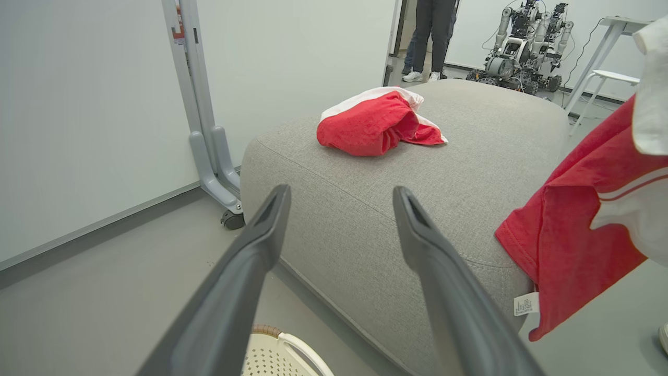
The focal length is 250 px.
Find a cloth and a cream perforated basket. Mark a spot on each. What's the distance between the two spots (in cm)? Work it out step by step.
Cloth: at (374, 120), depth: about 37.6 cm
Cream perforated basket: at (279, 355), depth: about 38.4 cm
Gap in the image plane: about 38.7 cm
Depth gap = 38.4 - 37.6 = 0.8 cm
Straight-line distance = sqrt(gap in the image plane^2 + depth gap^2) = sqrt(38.7^2 + 0.8^2) = 38.7 cm
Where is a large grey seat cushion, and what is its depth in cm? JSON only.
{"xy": [472, 178], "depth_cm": 38.7}
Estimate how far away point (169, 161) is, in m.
0.70
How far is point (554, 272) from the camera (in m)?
0.27
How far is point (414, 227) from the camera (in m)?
0.09
